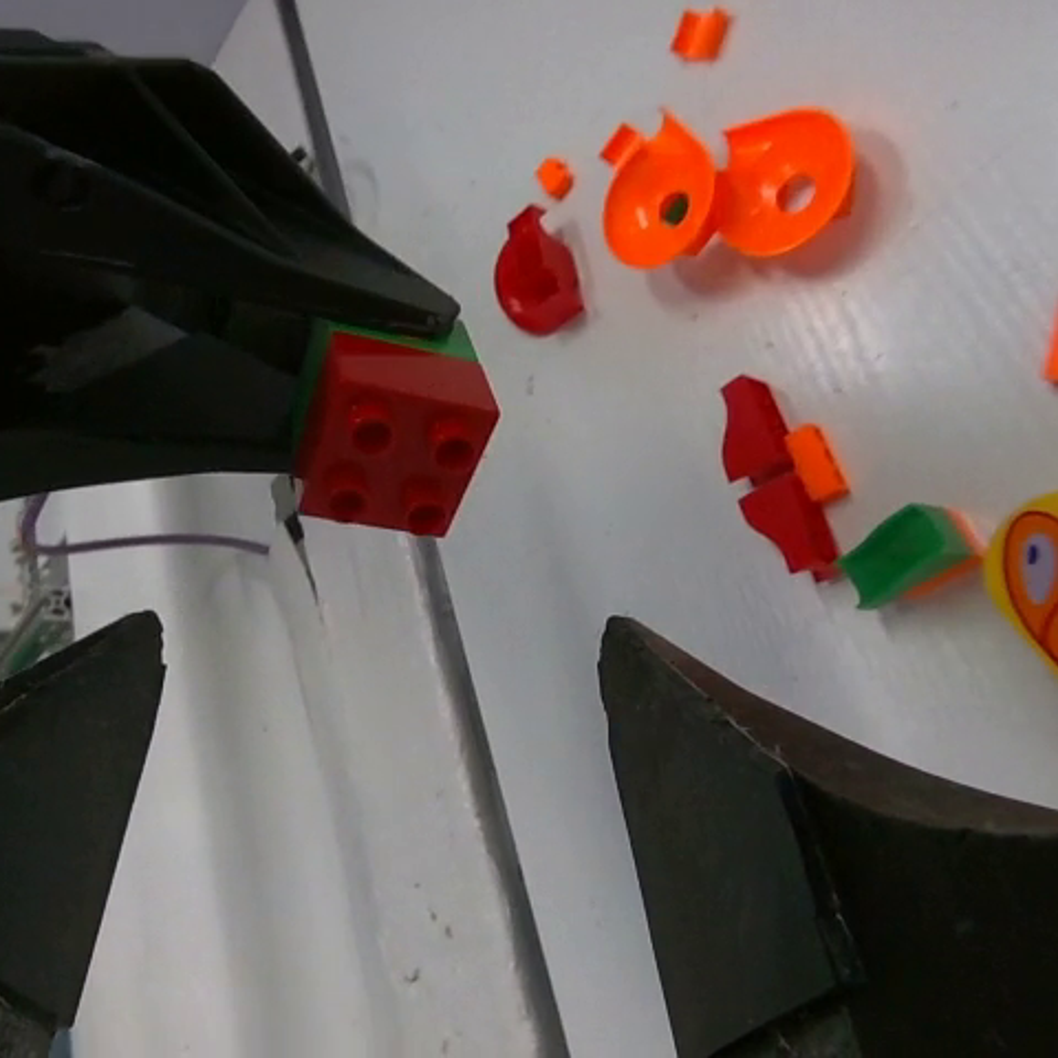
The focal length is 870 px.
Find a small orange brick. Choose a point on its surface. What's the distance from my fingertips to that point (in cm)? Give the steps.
Where the fingertips would meet: pixel (378, 632), depth ≈ 14.9 cm
Small orange brick: pixel (805, 441), depth ≈ 27.6 cm
Ahead = object depth - fingertip depth = 27.6 - 14.9 = 12.7 cm
Right of the fingertips ≈ 13.2 cm
Down from the fingertips ≈ -4.5 cm
Total distance = sqrt(ahead^2 + right^2 + down^2) = sqrt(12.7^2 + 13.2^2 + (-4.5)^2) = 18.9 cm
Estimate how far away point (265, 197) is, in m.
0.188
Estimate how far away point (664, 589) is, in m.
0.321
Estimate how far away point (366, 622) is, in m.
0.459
